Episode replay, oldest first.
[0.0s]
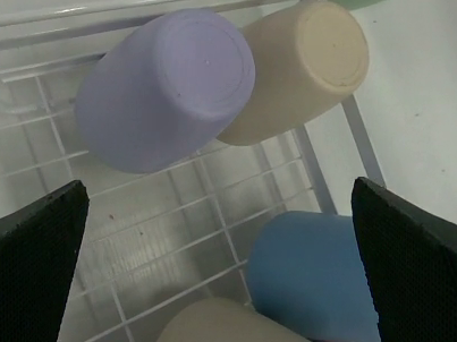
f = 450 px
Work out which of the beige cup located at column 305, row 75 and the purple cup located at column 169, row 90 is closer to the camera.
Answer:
The purple cup is closer.
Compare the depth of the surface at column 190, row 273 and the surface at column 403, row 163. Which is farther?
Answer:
The surface at column 403, row 163.
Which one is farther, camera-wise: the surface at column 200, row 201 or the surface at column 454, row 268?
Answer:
The surface at column 200, row 201 is further.
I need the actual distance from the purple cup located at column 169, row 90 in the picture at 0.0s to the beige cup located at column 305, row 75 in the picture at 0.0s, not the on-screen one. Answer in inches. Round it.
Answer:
About 3 in.
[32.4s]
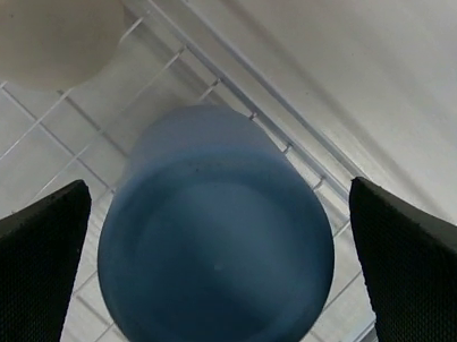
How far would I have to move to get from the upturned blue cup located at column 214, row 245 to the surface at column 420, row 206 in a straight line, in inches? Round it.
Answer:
9 in or so.
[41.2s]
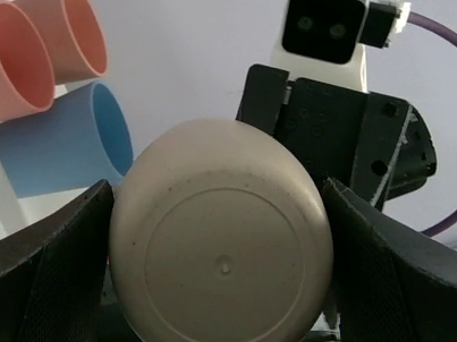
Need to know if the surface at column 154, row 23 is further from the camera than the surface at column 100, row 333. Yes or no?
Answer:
yes
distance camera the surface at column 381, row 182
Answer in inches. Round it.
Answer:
It's 8 in away.
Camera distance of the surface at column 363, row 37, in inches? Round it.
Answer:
The surface at column 363, row 37 sits about 9 in away.
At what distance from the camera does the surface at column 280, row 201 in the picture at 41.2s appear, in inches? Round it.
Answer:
Somewhere near 4 in.
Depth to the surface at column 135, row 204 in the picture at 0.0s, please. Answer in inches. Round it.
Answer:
Looks like 13 in.
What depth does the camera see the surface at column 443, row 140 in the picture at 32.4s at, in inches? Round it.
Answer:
11 in.
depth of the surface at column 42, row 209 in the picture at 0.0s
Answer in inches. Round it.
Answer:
Approximately 5 in.
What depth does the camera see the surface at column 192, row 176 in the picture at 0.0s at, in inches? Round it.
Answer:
It's about 14 in away.
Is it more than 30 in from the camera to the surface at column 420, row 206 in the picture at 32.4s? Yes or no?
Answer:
no
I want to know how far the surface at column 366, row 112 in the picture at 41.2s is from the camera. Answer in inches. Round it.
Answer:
9 in from the camera.
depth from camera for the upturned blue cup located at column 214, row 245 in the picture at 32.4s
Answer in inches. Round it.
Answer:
I'd estimate 4 in.
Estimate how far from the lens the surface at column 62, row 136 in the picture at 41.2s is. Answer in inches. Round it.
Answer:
Roughly 13 in.
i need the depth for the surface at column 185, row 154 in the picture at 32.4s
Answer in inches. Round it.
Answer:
Somewhere near 4 in.
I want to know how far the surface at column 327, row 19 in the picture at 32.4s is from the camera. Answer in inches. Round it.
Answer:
Approximately 11 in.
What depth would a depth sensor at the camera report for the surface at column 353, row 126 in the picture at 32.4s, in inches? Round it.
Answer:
It's about 11 in away.
